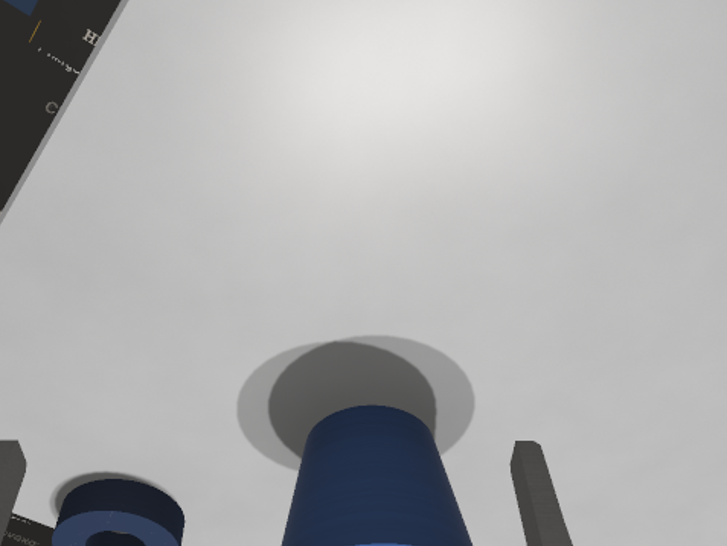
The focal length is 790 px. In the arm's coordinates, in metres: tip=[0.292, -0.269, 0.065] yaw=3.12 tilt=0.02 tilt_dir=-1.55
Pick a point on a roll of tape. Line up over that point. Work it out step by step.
Roll of tape: at (118, 513)
Going straight down, the gripper lands at: (292, 75)
Gap right in the image ~ -0.092 m
Gap up in the image ~ -0.220 m
Image right, in the arm's axes = (cos(yaw), sin(yaw)) = (cos(3.12), sin(3.12)) = (-1.000, 0.022)
Image up, in the arm's axes = (-sin(yaw), cos(yaw)) = (-0.022, -1.000)
Move = gap right * image right + gap up * image up = -0.092 * (-1.000, 0.022) + (-0.220) * (-0.022, -1.000) = (0.097, 0.218) m
Goal = tip + move = (0.292, -0.269) + (0.097, 0.218) = (0.389, -0.051) m
Distance to move = sqrt(0.097**2 + 0.218**2) = 0.239 m
Lined up before moving (within 0.02 m)? 0.239 >= 0.02, so no
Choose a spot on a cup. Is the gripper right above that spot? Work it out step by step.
Cup: at (374, 487)
Going straight down, the gripper lands at: (292, 75)
Gap right in the image ~ 0.030 m
Gap up in the image ~ -0.154 m
Image right, in the arm's axes = (cos(yaw), sin(yaw)) = (cos(3.12), sin(3.12)) = (-1.000, 0.022)
Image up, in the arm's axes = (-sin(yaw), cos(yaw)) = (-0.022, -1.000)
Move = gap right * image right + gap up * image up = 0.030 * (-1.000, 0.022) + (-0.154) * (-0.022, -1.000) = (-0.027, 0.155) m
Goal = tip + move = (0.292, -0.269) + (-0.027, 0.155) = (0.265, -0.114) m
Distance to move = sqrt((-0.027)**2 + 0.155**2) = 0.157 m
Lined up (within 0.02 m)? 0.157 >= 0.02, so no
